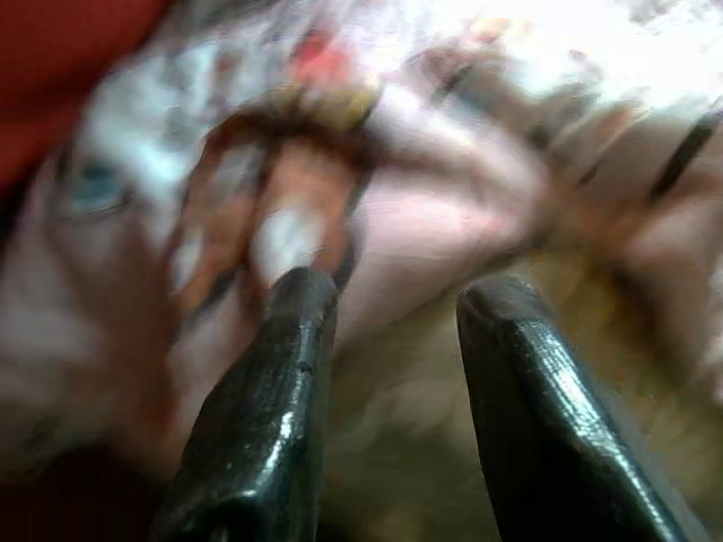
The camera sees the spot at [314, 248] at a depth of 24.9 centimetres.
distance from the spot at [628, 228] to the spot at [678, 168] is roughly 4.4 centimetres
The camera is separated from the spot at [241, 267] by 24.5 centimetres.
The range from the camera to the spot at [678, 168] is 27.2 centimetres.
